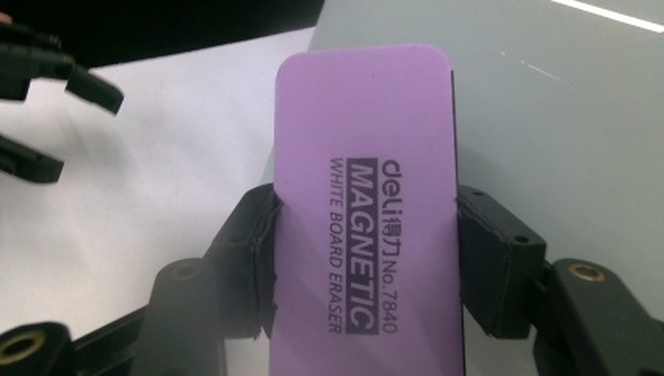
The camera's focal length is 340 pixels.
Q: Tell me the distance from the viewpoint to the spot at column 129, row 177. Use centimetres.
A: 29.7
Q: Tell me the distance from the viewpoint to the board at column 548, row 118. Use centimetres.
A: 12.6
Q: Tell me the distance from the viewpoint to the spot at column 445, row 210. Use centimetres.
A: 7.9
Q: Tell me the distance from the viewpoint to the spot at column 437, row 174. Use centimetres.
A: 8.0
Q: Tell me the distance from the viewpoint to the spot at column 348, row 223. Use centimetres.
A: 8.1
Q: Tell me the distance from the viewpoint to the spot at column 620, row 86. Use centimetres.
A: 11.5
